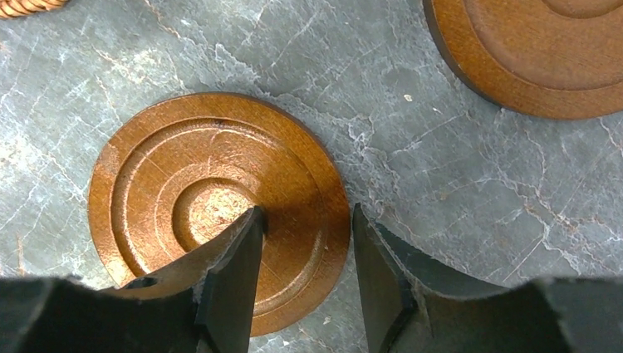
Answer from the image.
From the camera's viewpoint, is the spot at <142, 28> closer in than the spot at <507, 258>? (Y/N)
Y.

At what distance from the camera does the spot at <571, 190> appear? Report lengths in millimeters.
150 mm.

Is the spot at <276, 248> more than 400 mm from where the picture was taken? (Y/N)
N.

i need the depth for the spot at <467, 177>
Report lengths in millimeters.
150 mm.

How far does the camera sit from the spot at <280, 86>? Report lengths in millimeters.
142 mm.

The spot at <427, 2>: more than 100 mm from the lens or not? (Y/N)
Y.

